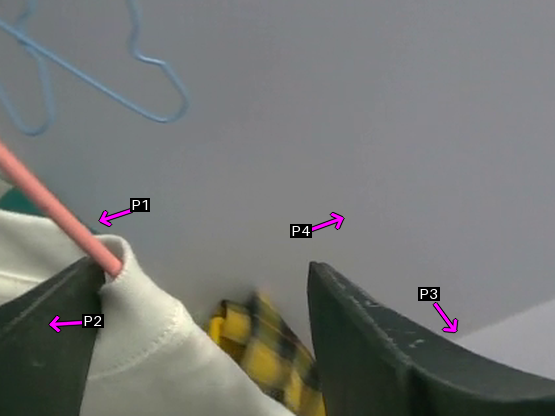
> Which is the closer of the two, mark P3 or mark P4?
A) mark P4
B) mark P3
A) mark P4
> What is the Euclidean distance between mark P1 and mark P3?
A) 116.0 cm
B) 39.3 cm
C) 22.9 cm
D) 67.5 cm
D) 67.5 cm
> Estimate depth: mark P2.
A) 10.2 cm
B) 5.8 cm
A) 10.2 cm
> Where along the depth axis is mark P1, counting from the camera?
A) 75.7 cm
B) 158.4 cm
A) 75.7 cm
